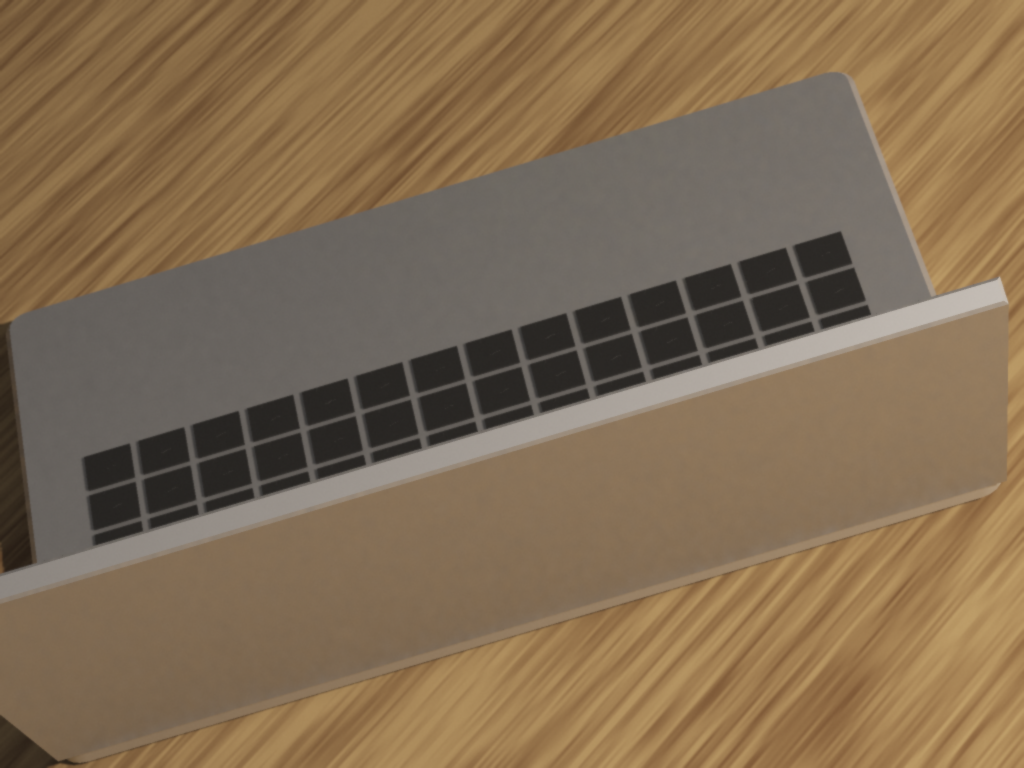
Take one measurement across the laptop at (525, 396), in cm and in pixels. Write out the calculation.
True size ≈ 30.7 cm
Endpoints: (30, 543), (929, 277)
Apparent size = √((929 − 30)² + (543 − 277)²) = 938 px
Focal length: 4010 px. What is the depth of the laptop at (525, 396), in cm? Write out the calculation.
Depth = focal length × true size ÷ apparent size = 4010 × 30.7 ÷ 938 = 131.2 cm
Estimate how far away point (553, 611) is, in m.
1.240
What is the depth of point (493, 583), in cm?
118.8
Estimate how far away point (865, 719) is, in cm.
119.3
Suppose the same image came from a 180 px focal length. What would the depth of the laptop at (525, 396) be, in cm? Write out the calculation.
Depth = focal length × true size ÷ apparent size = 180 × 30.7 ÷ 938 = 5.9 cm
